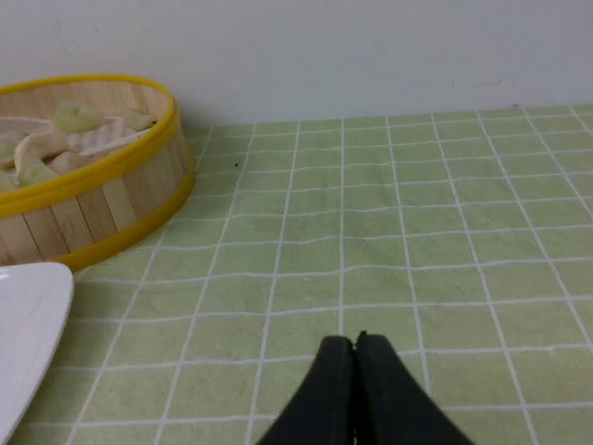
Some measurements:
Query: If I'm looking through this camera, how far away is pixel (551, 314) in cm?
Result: Around 32.6 centimetres.
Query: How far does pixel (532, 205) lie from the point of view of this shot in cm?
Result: Around 42.5 centimetres.
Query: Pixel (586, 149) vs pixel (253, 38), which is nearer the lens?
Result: Pixel (586, 149).
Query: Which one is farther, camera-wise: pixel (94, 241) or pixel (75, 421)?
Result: Pixel (94, 241).
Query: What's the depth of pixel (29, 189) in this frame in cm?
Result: Around 39.0 centimetres.
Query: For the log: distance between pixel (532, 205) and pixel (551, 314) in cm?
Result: Around 12.5 centimetres.
